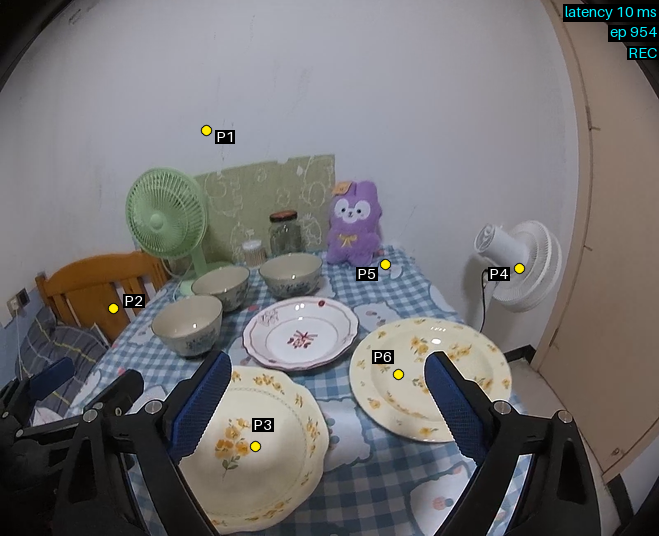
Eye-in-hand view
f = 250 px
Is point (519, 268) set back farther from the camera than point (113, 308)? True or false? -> False
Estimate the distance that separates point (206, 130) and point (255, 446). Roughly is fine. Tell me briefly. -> It comes to 0.73 metres.
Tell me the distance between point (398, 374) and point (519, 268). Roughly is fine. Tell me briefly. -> 0.55 metres or so.
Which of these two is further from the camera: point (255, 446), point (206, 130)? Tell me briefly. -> Point (206, 130), by depth.
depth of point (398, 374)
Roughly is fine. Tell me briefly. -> Its depth is about 0.31 metres.
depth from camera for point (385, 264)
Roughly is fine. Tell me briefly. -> The depth is 0.62 metres.
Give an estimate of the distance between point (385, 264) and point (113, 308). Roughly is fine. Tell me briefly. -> Around 1.02 metres, point to point.
